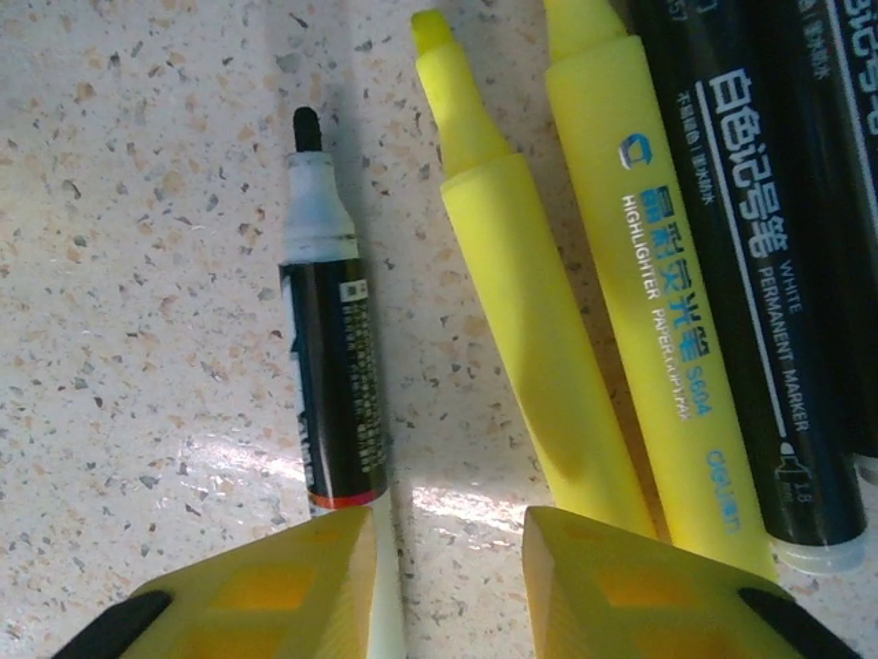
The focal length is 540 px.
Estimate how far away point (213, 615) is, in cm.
5.8
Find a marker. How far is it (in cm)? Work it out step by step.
Position in the image: (324, 284)
Endpoints: (296, 389), (377, 379)
Apparent size = √((377 − 296)² + (389 − 379)²) = 82 px
Physical size ≈ 1.5 cm
Depth = focal length × physical size ÷ apparent size = 540 × 1.5 ÷ 82 = 9.9 cm
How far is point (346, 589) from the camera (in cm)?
6.9
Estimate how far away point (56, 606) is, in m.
0.135
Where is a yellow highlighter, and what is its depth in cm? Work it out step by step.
Position in the image: (489, 191)
Endpoints: (479, 295), (562, 264)
Apparent size = √((562 − 479)² + (295 − 264)²) = 89 px
Physical size ≈ 1.4 cm
Depth = focal length × physical size ÷ apparent size = 540 × 1.4 ÷ 89 = 8.5 cm
